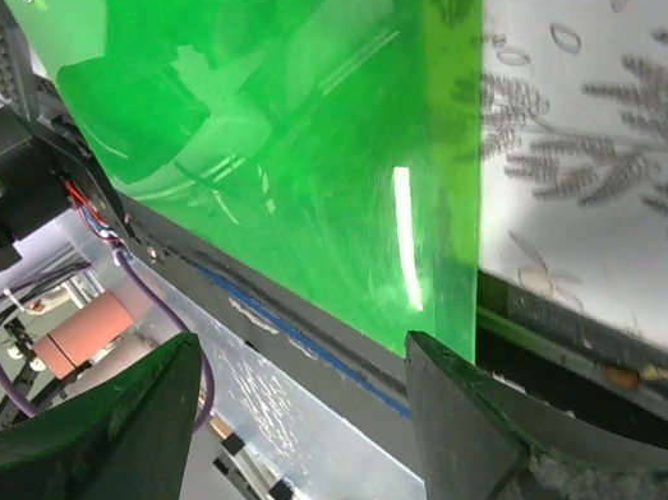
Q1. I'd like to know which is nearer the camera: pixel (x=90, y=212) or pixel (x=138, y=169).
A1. pixel (x=138, y=169)

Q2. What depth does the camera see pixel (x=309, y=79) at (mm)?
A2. 143

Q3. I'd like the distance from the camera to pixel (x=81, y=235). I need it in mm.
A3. 668

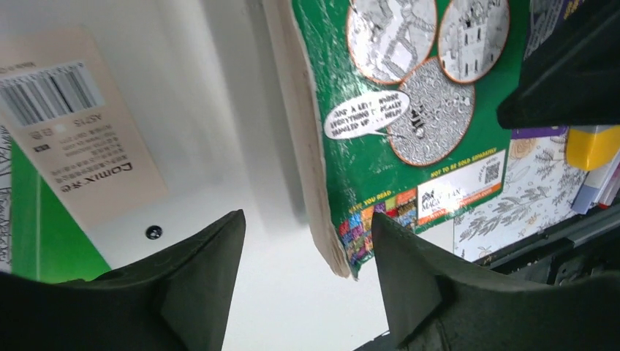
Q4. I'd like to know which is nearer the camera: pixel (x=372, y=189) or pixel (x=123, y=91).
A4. pixel (x=123, y=91)

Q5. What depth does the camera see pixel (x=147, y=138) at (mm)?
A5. 143

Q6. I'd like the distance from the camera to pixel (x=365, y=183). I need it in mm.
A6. 156

